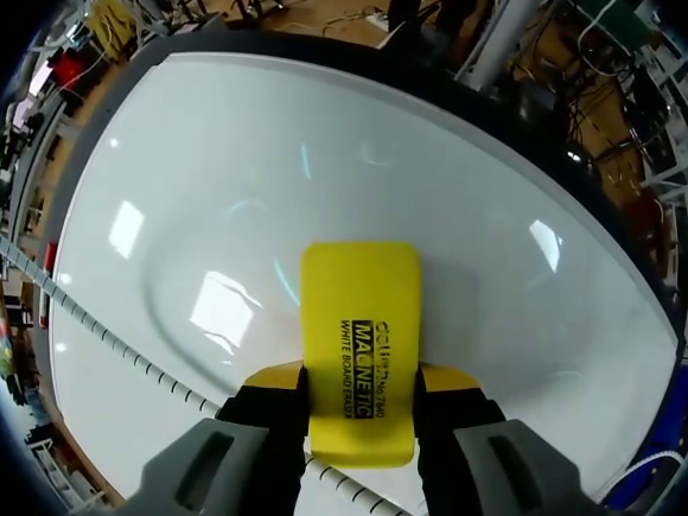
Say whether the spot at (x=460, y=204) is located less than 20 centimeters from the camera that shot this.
Yes.
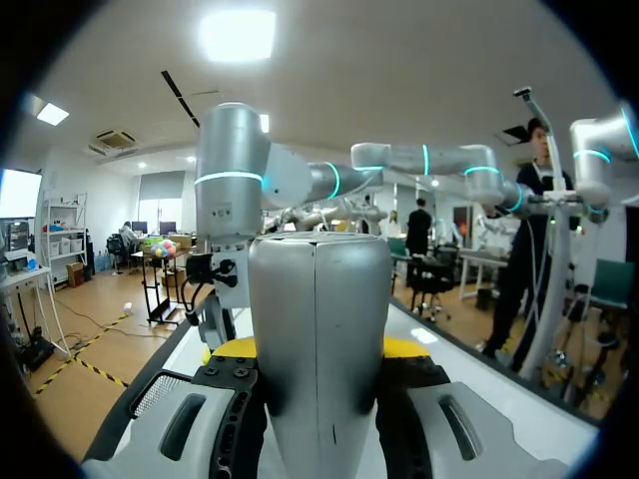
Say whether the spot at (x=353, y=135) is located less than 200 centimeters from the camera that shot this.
No.
